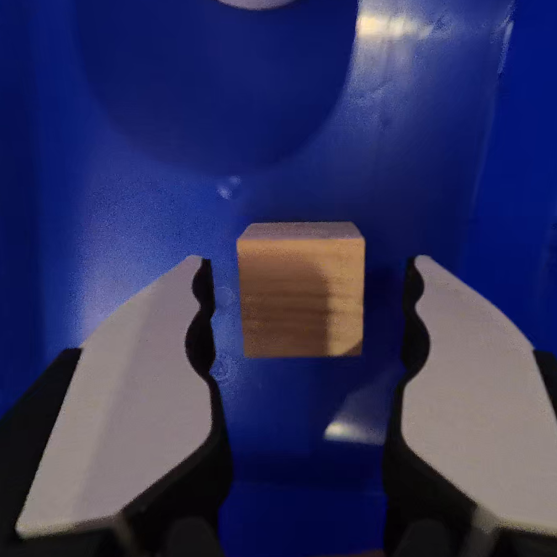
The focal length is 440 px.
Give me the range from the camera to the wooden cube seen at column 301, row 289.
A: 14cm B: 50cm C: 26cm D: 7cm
A
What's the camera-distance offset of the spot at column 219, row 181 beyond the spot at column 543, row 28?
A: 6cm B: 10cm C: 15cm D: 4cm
D
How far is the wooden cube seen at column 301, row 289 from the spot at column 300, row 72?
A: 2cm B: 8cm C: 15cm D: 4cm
B
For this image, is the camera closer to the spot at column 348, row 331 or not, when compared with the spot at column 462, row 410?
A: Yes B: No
B
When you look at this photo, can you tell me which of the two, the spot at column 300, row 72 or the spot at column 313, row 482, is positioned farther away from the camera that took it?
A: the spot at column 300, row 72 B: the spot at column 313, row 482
B
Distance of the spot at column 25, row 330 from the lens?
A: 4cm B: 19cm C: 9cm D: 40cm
B
